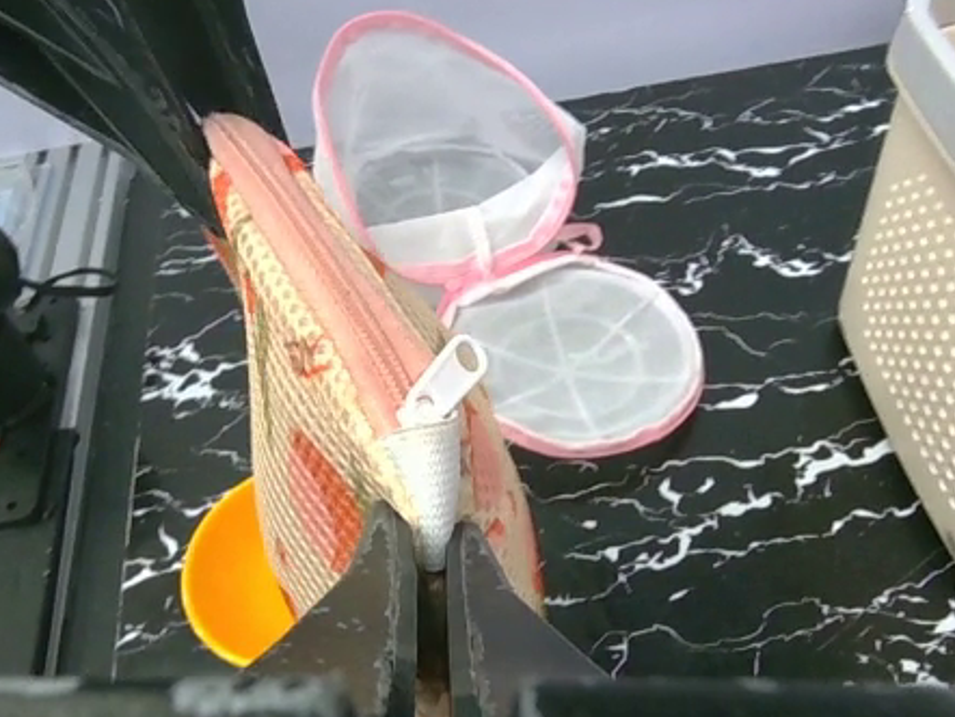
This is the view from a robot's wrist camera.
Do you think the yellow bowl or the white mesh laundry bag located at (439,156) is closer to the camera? Looks like the yellow bowl.
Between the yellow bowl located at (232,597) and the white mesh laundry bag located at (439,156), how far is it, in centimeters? Roughly 37.2 centimetres in a straight line.
